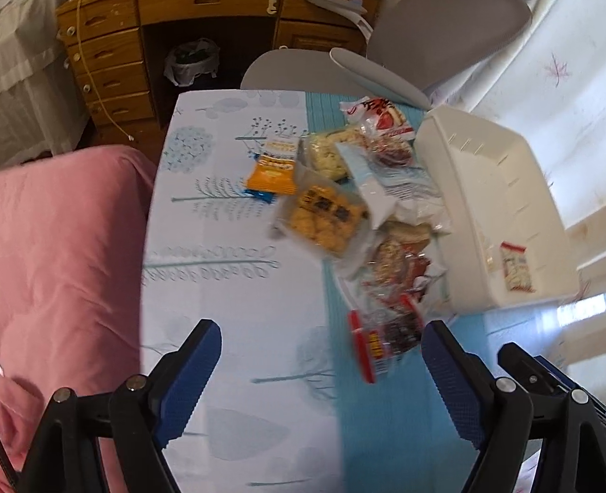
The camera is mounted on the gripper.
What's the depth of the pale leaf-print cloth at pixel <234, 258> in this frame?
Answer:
~320 mm
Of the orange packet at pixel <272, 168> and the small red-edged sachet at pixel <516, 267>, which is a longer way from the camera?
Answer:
the small red-edged sachet
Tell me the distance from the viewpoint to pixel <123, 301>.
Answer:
~461 mm
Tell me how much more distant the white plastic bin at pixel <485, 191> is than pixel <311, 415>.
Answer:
~173 mm
